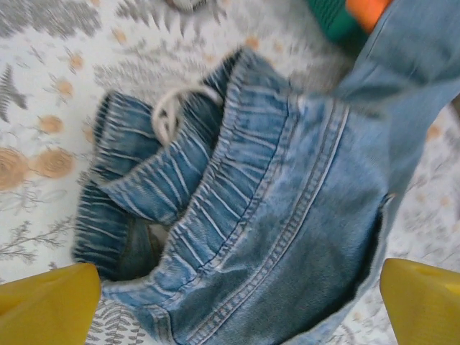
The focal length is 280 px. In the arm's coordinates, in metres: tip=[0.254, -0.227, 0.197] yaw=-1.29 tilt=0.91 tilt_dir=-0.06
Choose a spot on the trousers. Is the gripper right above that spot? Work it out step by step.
Trousers: at (287, 202)
Where the gripper would land: (170, 282)
Offset right in the picture ~ 0.075 m
Offset up in the picture ~ 0.054 m
Picture right, in the arm's axes = (cos(yaw), sin(yaw)) = (cos(-1.29), sin(-1.29)) = (0.277, -0.961)
Picture up, in the arm's axes = (-sin(yaw), cos(yaw)) = (0.961, 0.277)
Move = offset right * picture right + offset up * picture up = 0.075 * (0.277, -0.961) + 0.054 * (0.961, 0.277) = (0.073, -0.057) m
New position = tip + move = (0.254, -0.227) + (0.073, -0.057) = (0.327, -0.284) m
Length of the move = sqrt(0.073**2 + (-0.057)**2) = 0.093 m
Lined up (within 0.02 m)? 0.093 >= 0.02, so no
